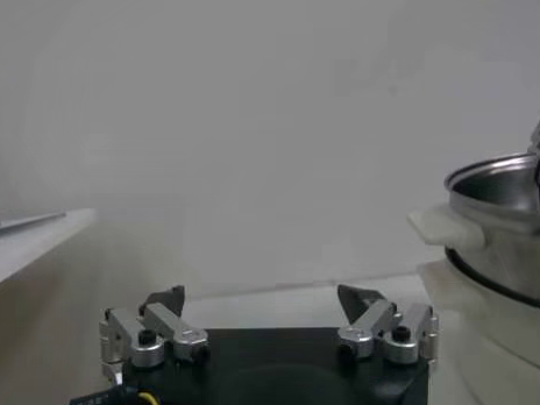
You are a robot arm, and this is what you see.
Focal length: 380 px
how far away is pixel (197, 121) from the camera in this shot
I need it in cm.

64.1 centimetres

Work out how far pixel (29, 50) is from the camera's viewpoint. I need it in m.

0.614 metres

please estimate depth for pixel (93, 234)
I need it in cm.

69.0 centimetres

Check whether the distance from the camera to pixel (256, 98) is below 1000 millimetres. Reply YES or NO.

YES

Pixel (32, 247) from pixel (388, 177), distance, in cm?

54.2 centimetres

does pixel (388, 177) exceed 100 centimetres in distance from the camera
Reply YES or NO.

NO

